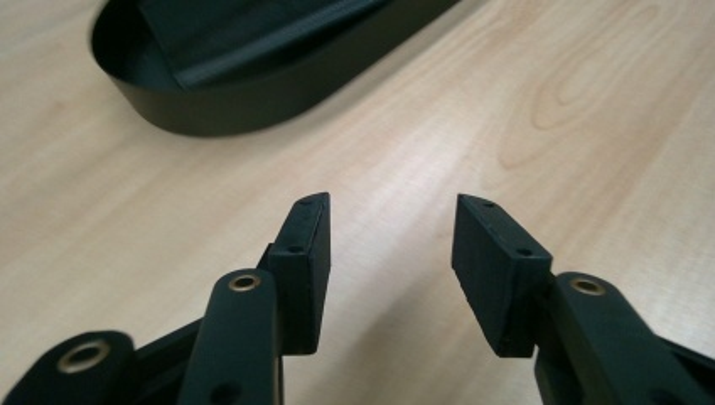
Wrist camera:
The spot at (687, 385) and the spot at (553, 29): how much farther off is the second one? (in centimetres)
About 16.3cm further away.
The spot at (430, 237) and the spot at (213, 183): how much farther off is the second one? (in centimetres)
About 2.5cm further away.
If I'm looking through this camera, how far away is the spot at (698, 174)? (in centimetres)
About 15.2cm from the camera.
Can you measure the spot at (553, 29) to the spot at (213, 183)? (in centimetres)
Best guess: 20.7cm.
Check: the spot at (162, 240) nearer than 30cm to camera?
Yes.
